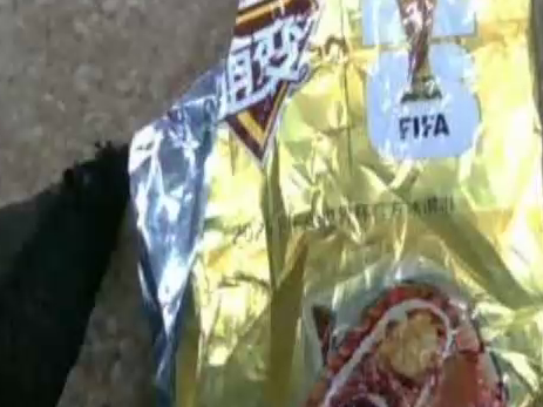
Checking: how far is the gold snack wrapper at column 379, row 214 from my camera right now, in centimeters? about 9.3 centimeters
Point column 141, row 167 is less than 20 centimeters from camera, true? yes
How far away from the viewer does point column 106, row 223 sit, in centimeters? about 11.6 centimeters
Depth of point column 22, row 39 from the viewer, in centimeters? about 12.6 centimeters
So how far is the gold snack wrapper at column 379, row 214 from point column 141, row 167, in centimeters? about 4.3 centimeters
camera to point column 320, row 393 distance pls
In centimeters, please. about 9.2 centimeters
